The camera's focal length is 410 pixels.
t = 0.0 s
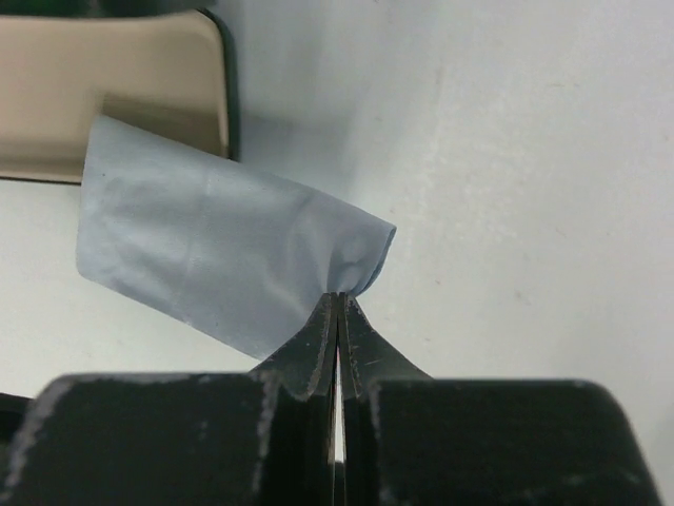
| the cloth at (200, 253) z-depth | 5.9 inches. |
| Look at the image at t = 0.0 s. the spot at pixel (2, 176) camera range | 7.4 inches. |
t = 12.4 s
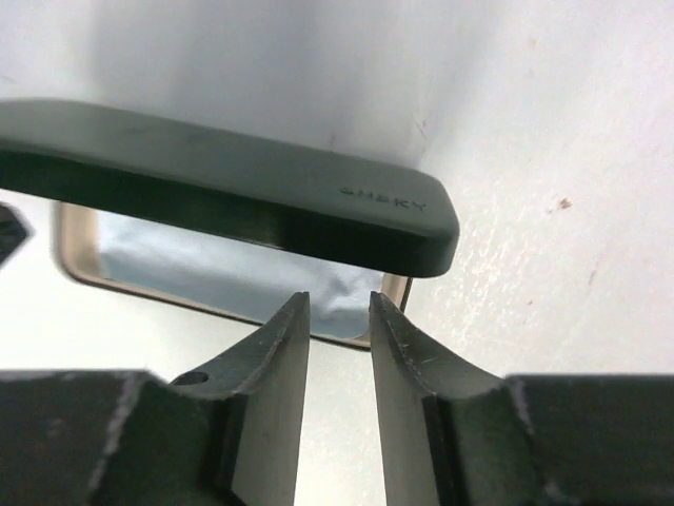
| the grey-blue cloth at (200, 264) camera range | 7.6 inches. |
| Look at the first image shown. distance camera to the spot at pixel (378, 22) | 6.1 inches. |
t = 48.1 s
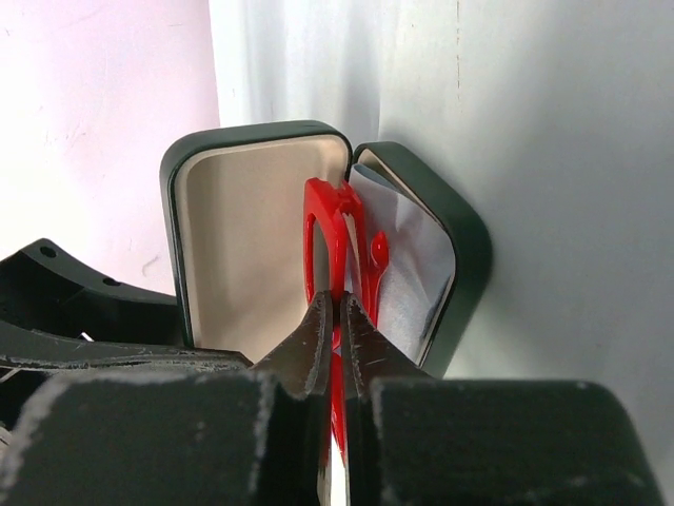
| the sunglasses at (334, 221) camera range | 5.3 inches. |
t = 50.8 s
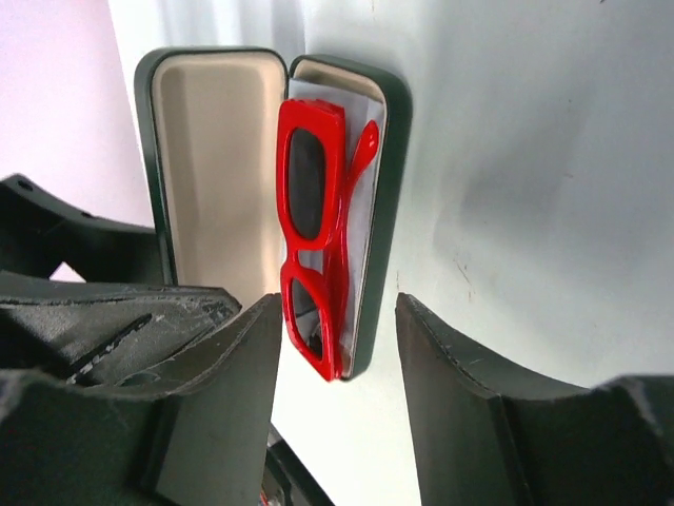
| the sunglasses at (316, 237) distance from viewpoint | 7.0 inches. |
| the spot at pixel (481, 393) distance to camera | 2.5 inches. |
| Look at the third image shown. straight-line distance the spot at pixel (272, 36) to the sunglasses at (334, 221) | 7.3 inches. |
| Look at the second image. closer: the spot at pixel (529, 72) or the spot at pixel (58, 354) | The spot at pixel (529, 72). |
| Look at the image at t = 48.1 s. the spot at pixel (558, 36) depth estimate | 3.4 inches. |
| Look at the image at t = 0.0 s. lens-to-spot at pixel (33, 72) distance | 6.7 inches. |
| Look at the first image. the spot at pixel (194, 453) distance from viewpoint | 1.2 inches. |
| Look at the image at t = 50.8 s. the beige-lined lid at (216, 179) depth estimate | 7.6 inches. |
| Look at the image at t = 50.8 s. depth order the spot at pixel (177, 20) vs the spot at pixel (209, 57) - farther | The spot at pixel (177, 20). |
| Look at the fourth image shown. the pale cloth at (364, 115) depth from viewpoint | 6.2 inches. |
